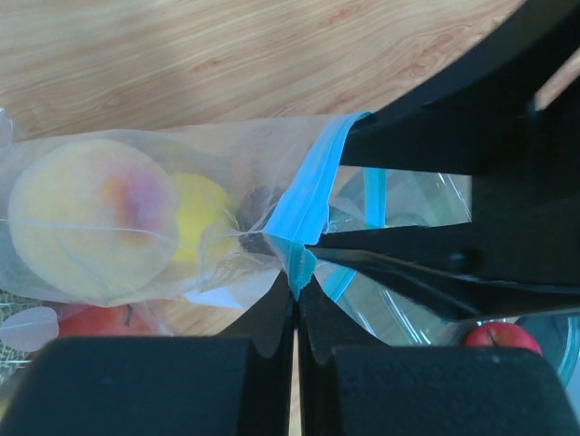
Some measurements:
real distance the point at (392, 108) to the point at (567, 308) (centimeters): 9.0
farther target (the point at (464, 288), the point at (363, 109)): point at (363, 109)
distance from camera to the point at (392, 108) (centimeters): 14.3
the point at (340, 236) distance from lens (centimeters): 13.9
the point at (420, 104) or the point at (567, 308) farther away: point at (420, 104)
the point at (501, 288) distance from viewpoint (centimeters): 11.7
